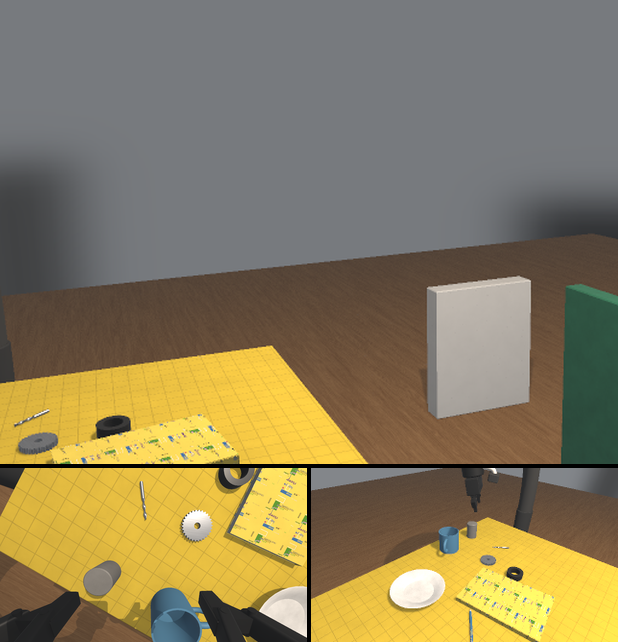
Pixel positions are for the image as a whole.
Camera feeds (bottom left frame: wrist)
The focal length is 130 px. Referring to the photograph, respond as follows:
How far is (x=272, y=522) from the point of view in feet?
0.80

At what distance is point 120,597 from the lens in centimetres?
27.1

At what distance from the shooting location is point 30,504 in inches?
9.52

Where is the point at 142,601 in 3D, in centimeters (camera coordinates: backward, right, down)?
(-27.4, -2.2, 9.4)

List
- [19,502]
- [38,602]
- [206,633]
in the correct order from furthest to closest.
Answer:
[38,602], [206,633], [19,502]

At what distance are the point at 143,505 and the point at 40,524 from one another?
0.634 feet

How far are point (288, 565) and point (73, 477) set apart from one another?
1.458 ft

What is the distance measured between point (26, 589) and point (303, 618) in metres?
1.51

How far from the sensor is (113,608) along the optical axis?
27.4 centimetres

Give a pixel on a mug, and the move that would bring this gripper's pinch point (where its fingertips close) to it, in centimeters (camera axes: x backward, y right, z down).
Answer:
[175,619], offset (-17.9, 5.6, 10.3)

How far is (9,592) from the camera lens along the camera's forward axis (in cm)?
104.5

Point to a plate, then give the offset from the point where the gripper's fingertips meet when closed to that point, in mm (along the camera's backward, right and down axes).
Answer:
(289,608), offset (-184, 294, 82)

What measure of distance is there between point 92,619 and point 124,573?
105.9 centimetres

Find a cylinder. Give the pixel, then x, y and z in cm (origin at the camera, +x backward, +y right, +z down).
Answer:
(102,578), at (-19.9, -7.5, 3.4)

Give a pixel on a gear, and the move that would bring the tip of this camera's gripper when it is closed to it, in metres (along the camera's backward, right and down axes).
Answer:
(202, 523), offset (-0.149, 0.099, -0.089)

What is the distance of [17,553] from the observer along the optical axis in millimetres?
253

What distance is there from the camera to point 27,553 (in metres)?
0.25

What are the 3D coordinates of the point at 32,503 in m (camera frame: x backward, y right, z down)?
(-0.242, -0.217, -0.092)

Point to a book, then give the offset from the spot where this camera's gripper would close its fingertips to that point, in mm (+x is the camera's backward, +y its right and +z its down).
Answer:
(274,514), offset (-144, 228, -104)

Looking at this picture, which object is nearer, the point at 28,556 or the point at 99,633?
the point at 28,556

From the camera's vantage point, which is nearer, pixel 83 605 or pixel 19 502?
pixel 19 502

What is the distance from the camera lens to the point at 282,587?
27.9 centimetres
